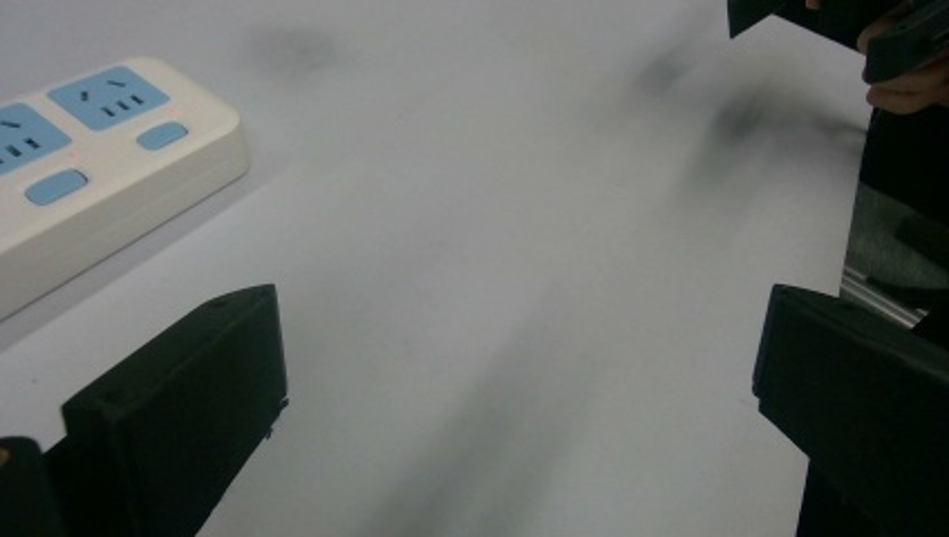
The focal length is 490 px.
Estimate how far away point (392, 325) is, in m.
0.205
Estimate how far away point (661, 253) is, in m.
0.259
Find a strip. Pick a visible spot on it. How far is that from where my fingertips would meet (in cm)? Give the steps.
Where the fingertips would meet: pixel (516, 301), depth ≈ 11.4 cm
Strip: pixel (99, 157), depth ≈ 18.8 cm
Ahead = object depth - fingertip depth = 18.8 - 11.4 = 7.4 cm
Right of the fingertips ≈ -15.6 cm
Down from the fingertips ≈ -5.1 cm
Distance = √(ahead² + right² + down²) = √(7.4² + (-15.6)² + (-5.1)²) = 18.0 cm
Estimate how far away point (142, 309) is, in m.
0.188
